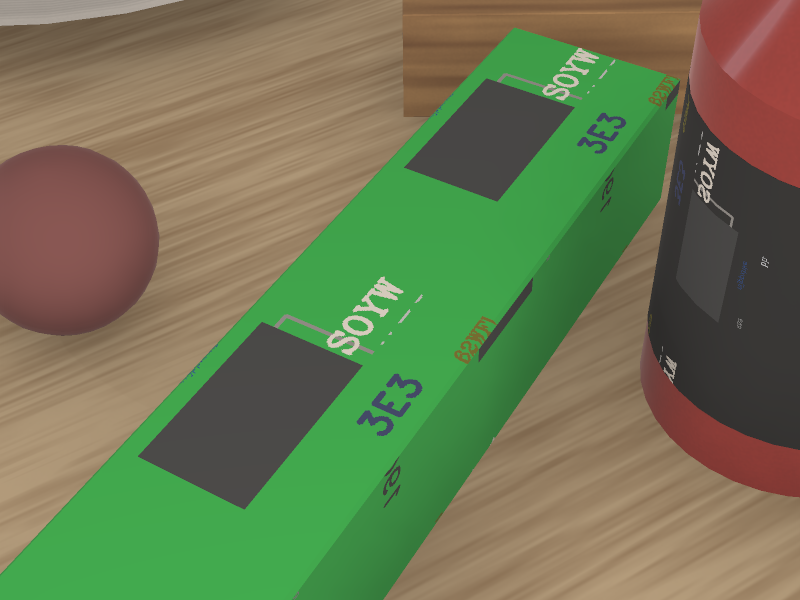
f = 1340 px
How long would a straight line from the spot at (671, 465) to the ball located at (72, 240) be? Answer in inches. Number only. 5.3
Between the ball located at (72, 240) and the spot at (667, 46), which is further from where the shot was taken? spot at (667, 46)
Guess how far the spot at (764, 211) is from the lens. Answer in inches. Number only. 9.2
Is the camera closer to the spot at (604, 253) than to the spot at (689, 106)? No
